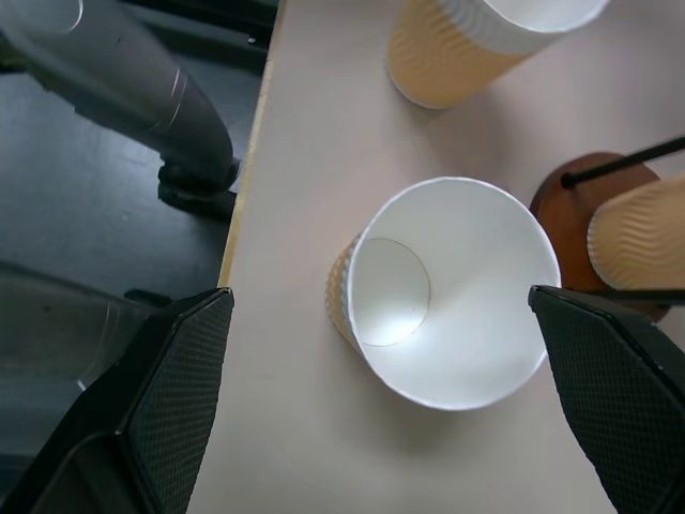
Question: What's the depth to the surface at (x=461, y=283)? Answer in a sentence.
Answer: The surface at (x=461, y=283) is at a depth of 17.7 cm.

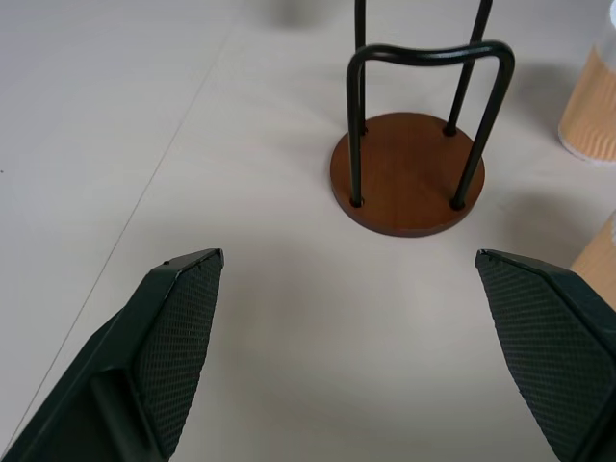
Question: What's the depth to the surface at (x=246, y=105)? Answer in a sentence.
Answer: The surface at (x=246, y=105) is at a depth of 32.4 cm.

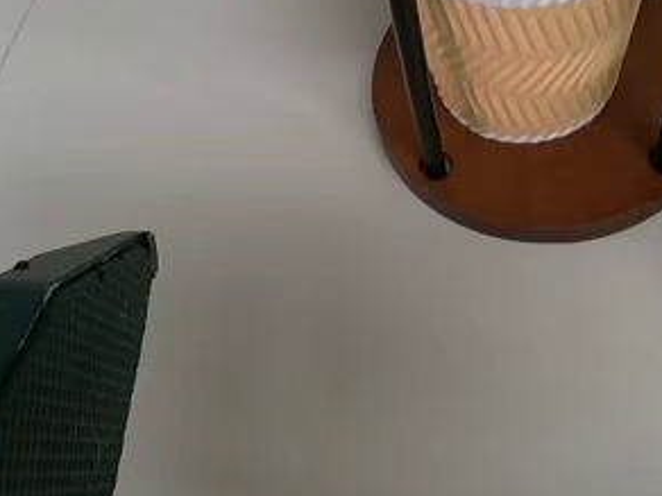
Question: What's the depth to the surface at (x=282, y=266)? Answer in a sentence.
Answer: The surface at (x=282, y=266) is at a depth of 26.2 cm.

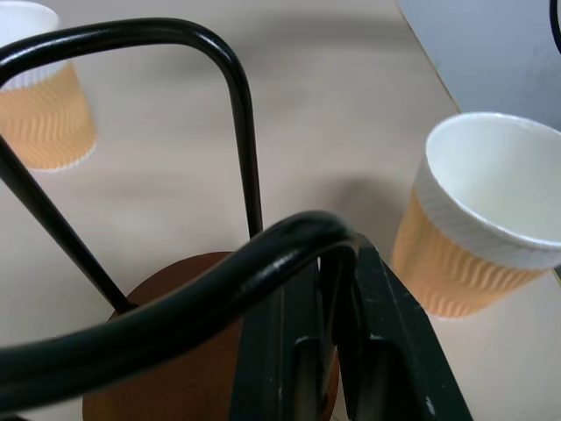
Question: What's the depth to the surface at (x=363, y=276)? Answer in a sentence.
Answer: The surface at (x=363, y=276) is at a depth of 7.1 cm.

